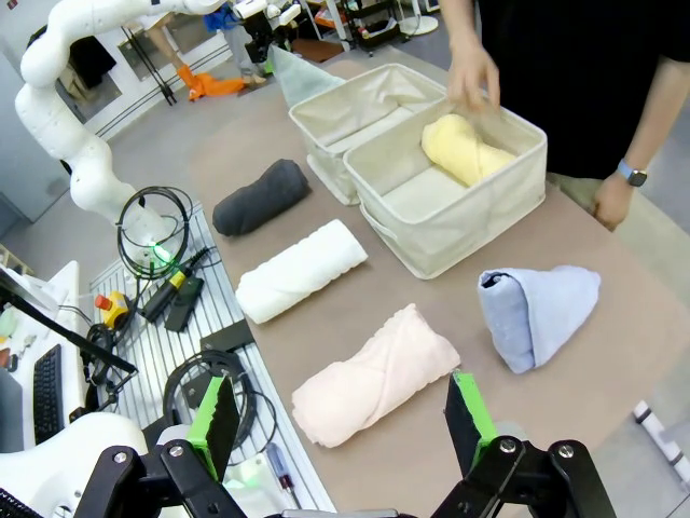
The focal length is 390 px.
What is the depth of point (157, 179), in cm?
279.5
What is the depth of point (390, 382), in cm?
46.9
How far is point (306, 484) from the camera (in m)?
0.613
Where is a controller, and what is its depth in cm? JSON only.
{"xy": [173, 292], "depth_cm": 95.7}
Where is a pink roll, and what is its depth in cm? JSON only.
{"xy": [372, 379], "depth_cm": 46.9}
